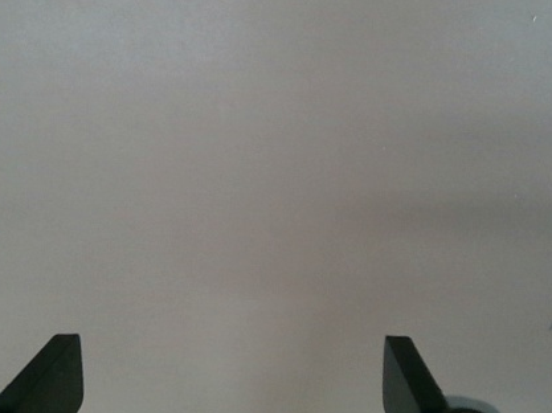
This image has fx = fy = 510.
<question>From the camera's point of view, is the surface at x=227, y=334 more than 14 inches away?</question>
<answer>Yes.</answer>
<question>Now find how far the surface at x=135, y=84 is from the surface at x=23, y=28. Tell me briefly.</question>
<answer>Looks like 6.0 inches.</answer>
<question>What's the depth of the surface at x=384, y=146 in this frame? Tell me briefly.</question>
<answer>Around 24.1 inches.</answer>
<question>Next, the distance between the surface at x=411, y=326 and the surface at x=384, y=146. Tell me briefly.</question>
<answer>Around 9.3 inches, point to point.</answer>
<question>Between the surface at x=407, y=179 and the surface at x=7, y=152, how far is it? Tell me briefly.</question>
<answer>I get 19.7 inches.</answer>
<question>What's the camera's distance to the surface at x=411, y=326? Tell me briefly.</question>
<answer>About 26.3 inches.</answer>
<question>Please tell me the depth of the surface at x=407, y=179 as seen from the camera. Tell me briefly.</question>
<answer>It's roughly 24.5 inches from the lens.</answer>
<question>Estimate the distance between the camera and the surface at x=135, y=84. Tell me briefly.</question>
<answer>It's roughly 23.9 inches from the lens.</answer>
